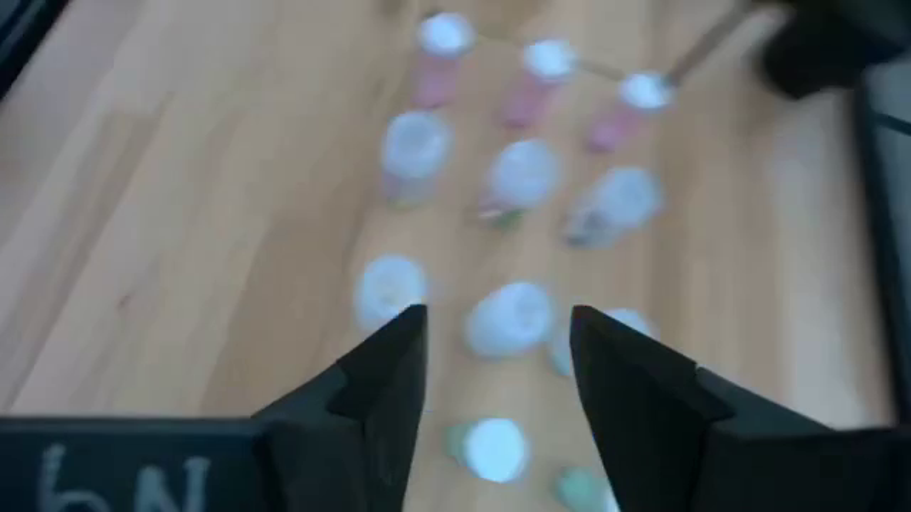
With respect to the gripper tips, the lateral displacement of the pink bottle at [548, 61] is 4.8 cm right.
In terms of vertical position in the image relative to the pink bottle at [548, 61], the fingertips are further down.
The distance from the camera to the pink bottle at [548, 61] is 28.3 cm.
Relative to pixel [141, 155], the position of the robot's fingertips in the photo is lower.
